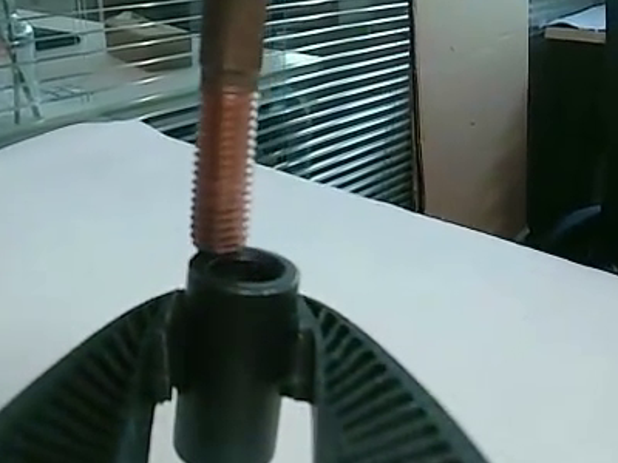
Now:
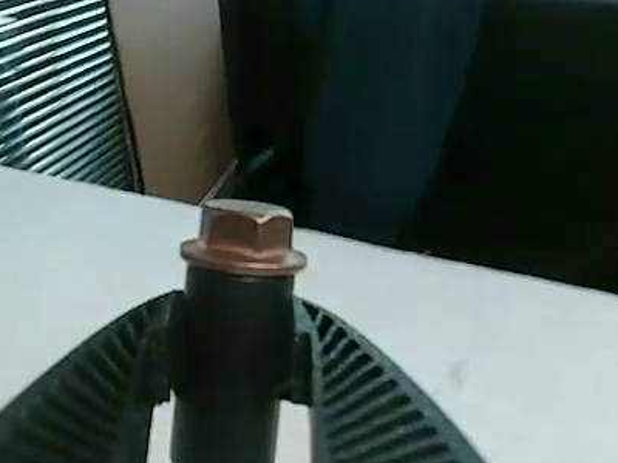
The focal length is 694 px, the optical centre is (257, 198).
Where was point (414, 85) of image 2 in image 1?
out of view
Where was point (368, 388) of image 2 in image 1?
on the gripper
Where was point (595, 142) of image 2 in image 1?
out of view
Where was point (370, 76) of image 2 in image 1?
out of view
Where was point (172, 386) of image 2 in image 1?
on the gripper
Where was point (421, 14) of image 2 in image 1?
out of view
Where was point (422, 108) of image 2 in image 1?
out of view
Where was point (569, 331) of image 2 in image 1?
out of view
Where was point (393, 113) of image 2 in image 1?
out of view
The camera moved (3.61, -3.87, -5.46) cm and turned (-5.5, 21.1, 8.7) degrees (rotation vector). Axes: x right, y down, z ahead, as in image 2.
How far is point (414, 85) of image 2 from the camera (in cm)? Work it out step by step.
Same point in image 1: out of view, so can't triangulate
Depth by eye ≈ 67.9 cm
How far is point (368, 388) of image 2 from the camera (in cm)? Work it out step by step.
Same point in image 1: it moves with the camera, so can't triangulate
Depth by eye ≈ 10.3 cm
